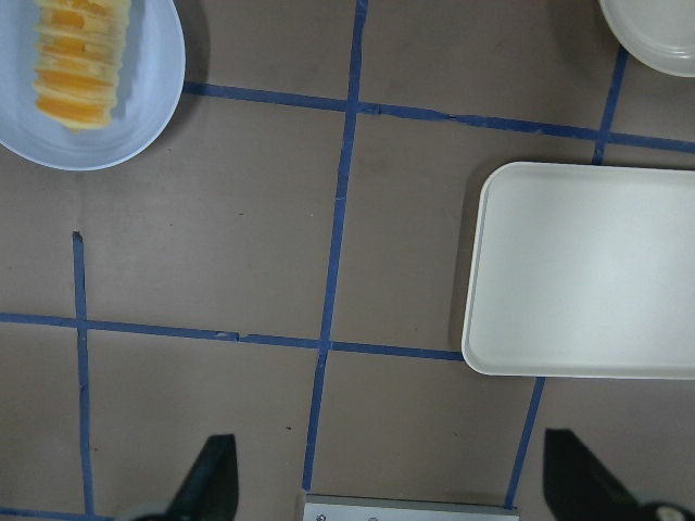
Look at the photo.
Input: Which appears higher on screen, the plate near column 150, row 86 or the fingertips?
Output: the plate near column 150, row 86
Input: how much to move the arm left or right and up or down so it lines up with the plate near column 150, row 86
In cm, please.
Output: left 19.0 cm / up 17.9 cm
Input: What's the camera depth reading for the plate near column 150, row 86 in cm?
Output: 44.7 cm
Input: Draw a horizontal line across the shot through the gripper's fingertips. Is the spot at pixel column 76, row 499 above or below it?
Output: below
